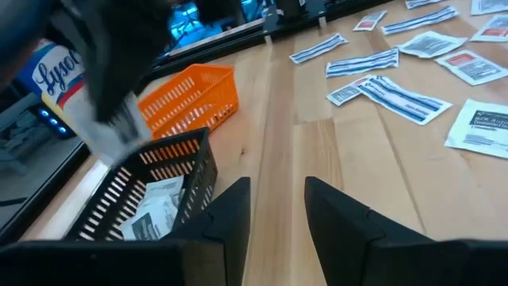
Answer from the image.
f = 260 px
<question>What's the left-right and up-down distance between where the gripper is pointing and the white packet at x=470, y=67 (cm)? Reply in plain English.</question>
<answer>Needs 20.7 centimeters to the right and 4.2 centimeters up to point at the white packet at x=470, y=67.</answer>
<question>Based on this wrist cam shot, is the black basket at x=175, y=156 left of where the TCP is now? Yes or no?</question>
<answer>yes</answer>
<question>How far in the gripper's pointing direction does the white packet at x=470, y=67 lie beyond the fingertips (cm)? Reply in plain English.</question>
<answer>It's 17.4 centimeters.</answer>
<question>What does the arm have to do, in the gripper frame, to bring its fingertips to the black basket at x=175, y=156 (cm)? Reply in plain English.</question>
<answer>Using the gripper's own axes, the move from the fingertips to the black basket at x=175, y=156 is 9.6 centimeters to the left, 4.9 centimeters down and 15.7 centimeters forward.</answer>
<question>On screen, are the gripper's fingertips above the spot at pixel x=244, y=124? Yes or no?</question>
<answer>No.</answer>
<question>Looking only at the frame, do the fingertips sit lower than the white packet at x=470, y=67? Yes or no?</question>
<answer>Yes.</answer>
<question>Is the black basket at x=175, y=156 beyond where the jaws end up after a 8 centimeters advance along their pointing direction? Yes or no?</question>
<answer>yes</answer>
